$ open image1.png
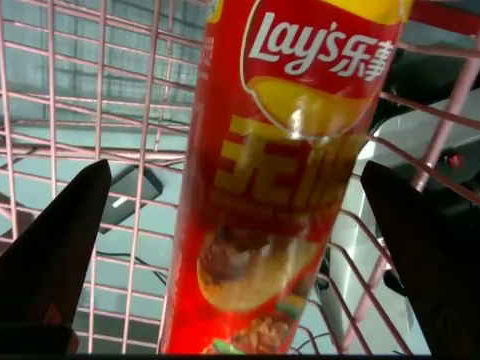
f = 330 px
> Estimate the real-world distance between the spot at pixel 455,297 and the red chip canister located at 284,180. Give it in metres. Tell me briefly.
They're about 0.053m apart.
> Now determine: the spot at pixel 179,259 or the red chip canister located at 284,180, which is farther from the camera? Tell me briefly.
The spot at pixel 179,259, I'd say.
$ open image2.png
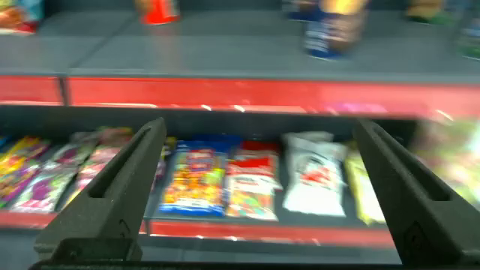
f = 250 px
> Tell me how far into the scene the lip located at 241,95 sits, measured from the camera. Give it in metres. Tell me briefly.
Close to 0.336m.
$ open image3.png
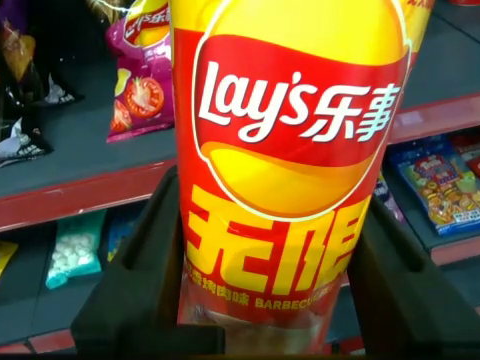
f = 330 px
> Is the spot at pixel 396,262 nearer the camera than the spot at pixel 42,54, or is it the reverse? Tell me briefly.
I'd say the spot at pixel 396,262.
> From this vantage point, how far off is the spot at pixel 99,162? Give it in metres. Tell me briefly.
Looks like 0.385m.
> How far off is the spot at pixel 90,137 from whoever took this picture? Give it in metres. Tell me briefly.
Roughly 0.426m.
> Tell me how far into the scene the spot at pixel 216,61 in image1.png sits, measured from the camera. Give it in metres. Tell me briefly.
0.103m.
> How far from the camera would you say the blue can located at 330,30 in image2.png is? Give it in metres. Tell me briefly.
It's 0.333m away.
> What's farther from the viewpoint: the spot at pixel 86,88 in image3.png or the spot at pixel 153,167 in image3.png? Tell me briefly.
The spot at pixel 86,88 in image3.png is more distant.
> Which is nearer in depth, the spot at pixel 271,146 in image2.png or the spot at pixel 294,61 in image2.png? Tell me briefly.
The spot at pixel 294,61 in image2.png is closest.
